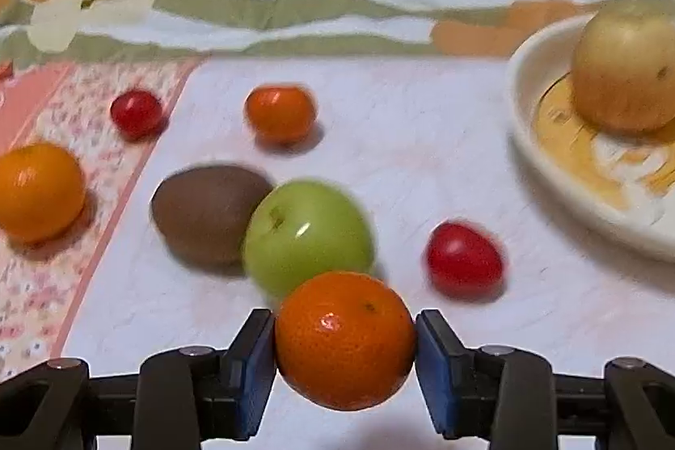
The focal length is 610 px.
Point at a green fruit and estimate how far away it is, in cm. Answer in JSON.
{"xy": [307, 229], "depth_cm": 22.7}
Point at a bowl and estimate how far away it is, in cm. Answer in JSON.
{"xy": [541, 61], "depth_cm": 33.2}
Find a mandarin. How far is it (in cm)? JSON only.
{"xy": [343, 331], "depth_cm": 12.3}
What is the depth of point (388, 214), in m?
0.292
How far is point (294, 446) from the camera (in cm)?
21.1
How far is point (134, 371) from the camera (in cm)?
24.0
